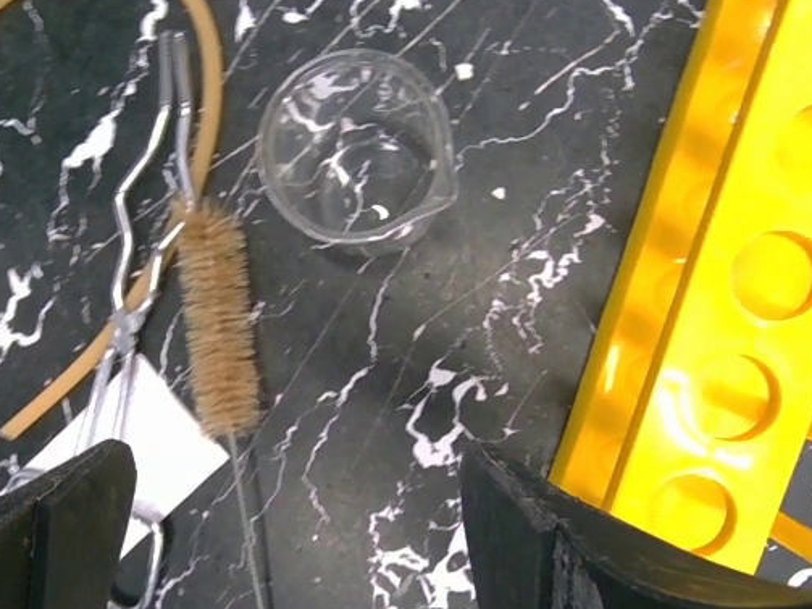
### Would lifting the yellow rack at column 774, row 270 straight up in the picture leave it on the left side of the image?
No.

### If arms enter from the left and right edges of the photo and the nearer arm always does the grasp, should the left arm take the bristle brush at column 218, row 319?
Yes.

